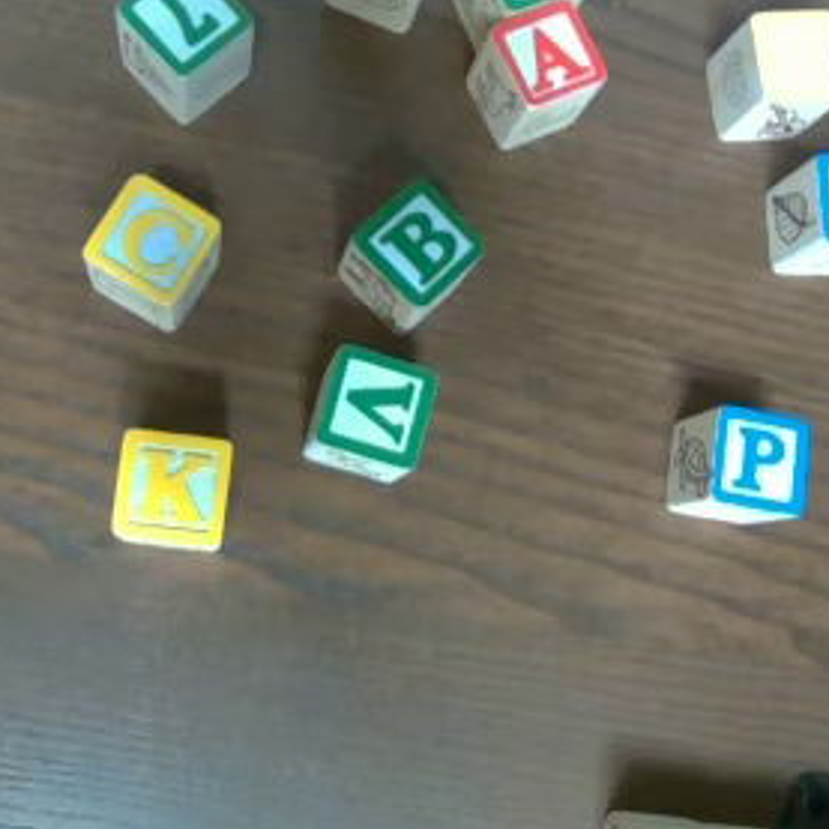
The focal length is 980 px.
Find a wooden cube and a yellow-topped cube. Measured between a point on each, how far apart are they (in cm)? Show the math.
Wooden cube: at (776, 67), depth ~ 30.8 cm
Yellow-topped cube: at (178, 468), depth ~ 26.8 cm
Gap in the image plane ~ 22.5 cm
Depth gap = 30.8 - 26.8 = 4.0 cm
Total distance = sqrt(gap in the image plane**2 + depth gap**2) = sqrt(22.5**2 + 4.0**2) = 22.9 cm
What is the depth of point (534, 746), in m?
0.303
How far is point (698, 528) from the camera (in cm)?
31.8
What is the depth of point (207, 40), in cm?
28.4
